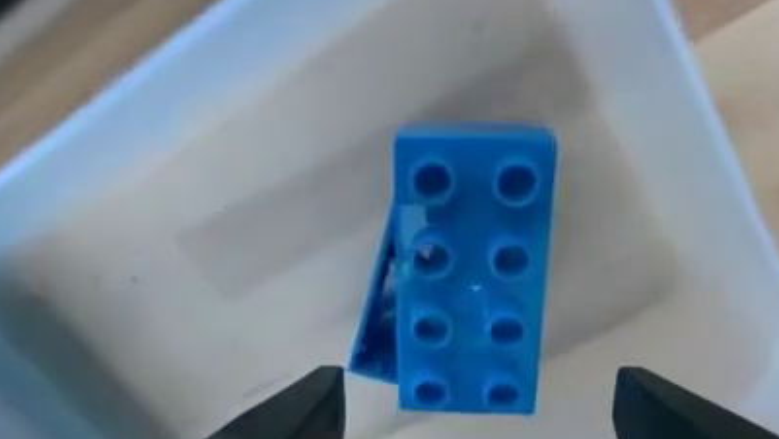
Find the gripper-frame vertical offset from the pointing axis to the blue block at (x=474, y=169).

Up: 3.5 cm

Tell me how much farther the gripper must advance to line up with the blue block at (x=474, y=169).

About 2.5 cm

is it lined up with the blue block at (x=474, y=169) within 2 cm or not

No

